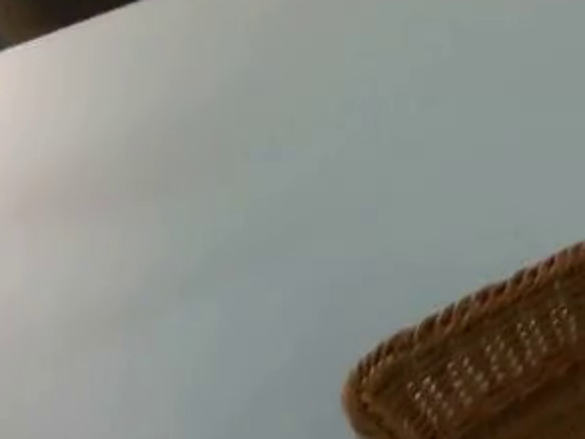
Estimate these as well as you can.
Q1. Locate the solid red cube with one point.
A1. No solid red cube in view.

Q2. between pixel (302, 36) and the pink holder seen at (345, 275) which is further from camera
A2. Not visible.

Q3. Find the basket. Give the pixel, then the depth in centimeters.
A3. (448, 342), 56 centimeters

